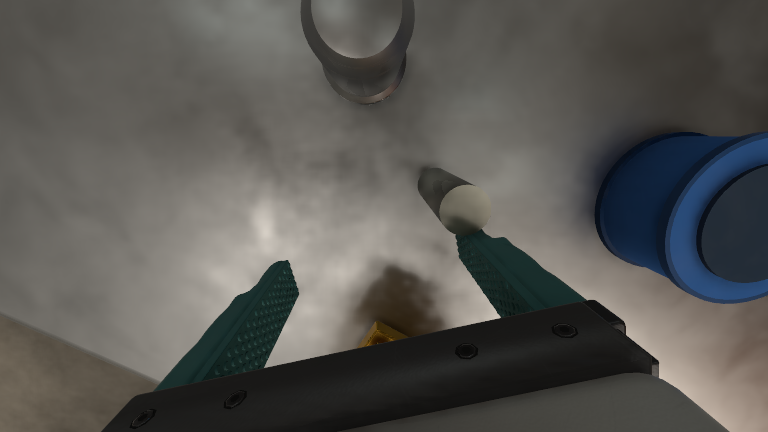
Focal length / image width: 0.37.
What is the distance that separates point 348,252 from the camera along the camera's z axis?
0.240 m

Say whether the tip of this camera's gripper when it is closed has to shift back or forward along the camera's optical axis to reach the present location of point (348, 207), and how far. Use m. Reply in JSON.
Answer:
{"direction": "forward", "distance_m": 0.047}

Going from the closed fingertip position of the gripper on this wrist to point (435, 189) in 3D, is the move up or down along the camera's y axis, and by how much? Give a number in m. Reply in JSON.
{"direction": "up", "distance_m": 0.041}

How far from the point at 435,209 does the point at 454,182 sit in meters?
0.017

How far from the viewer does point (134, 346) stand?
256mm

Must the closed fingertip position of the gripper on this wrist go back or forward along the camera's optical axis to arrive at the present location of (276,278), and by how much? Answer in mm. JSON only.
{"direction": "back", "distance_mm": 24}

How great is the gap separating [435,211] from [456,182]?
0.062ft

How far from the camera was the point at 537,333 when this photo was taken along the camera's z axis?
0.064m

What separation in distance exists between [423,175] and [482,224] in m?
0.076

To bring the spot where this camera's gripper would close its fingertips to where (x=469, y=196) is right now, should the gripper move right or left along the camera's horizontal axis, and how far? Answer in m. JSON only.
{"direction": "right", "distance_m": 0.048}

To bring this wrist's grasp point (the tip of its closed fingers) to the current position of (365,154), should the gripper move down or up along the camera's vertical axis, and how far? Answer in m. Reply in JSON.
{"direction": "up", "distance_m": 0.071}

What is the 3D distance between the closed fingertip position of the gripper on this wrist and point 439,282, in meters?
0.088

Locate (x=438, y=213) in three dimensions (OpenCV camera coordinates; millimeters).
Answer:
(28, -1, 154)

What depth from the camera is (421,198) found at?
0.231m

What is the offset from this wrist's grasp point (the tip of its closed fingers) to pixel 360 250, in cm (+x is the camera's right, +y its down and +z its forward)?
(-1.3, 0.1, 5.6)

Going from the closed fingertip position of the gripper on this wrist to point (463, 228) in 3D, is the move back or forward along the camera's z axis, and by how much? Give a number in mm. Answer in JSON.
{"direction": "back", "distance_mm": 30}

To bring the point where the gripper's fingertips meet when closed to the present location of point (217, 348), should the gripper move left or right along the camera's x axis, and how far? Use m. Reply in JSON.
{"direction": "left", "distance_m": 0.053}

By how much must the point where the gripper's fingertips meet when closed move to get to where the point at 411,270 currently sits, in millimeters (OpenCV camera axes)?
(28, 18, 62)

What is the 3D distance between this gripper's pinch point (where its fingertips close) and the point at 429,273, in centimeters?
7.9

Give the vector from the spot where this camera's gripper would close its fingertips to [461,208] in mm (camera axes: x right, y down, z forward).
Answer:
(44, -30, -33)
